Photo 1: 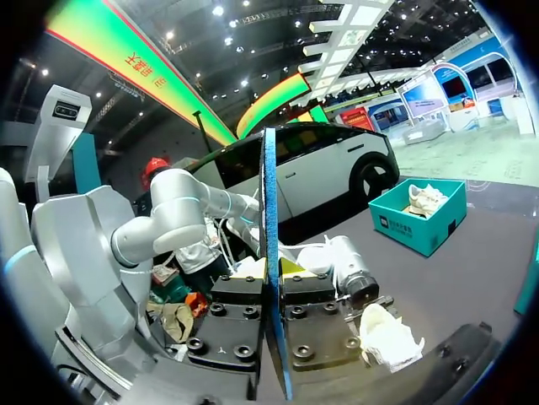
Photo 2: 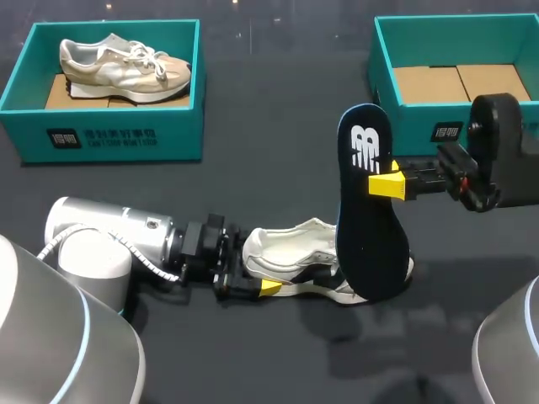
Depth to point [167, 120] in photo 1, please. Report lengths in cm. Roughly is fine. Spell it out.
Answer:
five hundred fifty centimetres
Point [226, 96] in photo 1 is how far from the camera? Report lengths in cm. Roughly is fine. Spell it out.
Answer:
six hundred four centimetres
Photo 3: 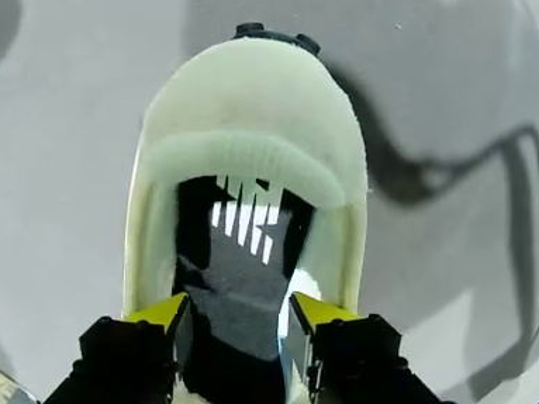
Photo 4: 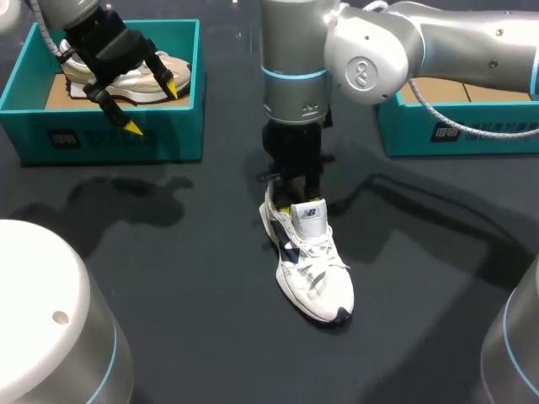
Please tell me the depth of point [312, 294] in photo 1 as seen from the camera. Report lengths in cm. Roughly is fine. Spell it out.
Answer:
eight centimetres
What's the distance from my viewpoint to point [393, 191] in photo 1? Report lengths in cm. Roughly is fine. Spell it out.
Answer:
seventy-three centimetres
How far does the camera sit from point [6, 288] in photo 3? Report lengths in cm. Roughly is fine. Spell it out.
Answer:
twenty centimetres
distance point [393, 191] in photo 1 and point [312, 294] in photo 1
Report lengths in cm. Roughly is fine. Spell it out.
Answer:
eighty-six centimetres
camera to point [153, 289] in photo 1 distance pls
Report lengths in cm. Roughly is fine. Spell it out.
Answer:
one hundred seventy-one centimetres
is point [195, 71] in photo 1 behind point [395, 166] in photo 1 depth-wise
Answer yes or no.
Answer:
yes
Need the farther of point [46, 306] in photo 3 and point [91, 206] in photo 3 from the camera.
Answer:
point [46, 306] in photo 3
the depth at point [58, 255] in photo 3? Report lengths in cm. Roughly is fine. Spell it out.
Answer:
nineteen centimetres
